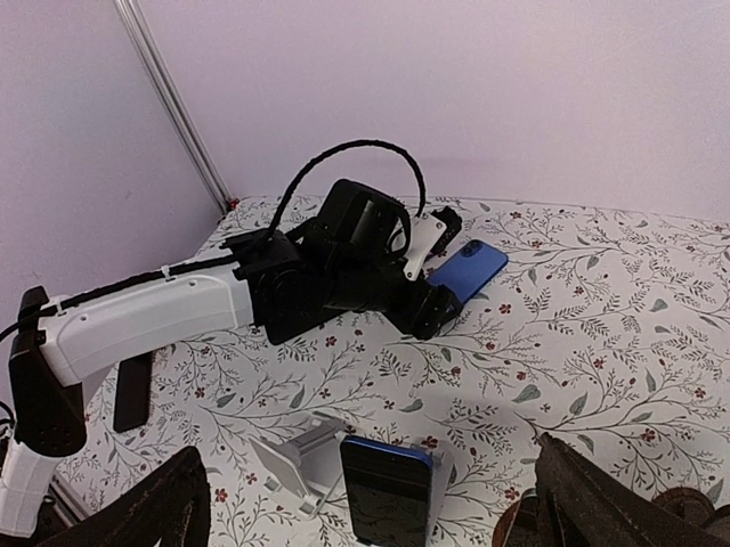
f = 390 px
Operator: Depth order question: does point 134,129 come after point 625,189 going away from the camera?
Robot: yep
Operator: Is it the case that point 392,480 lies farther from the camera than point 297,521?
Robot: nope
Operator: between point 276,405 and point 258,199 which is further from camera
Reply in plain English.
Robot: Point 258,199, it's more distant.
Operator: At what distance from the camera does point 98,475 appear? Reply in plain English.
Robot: 431 millimetres.
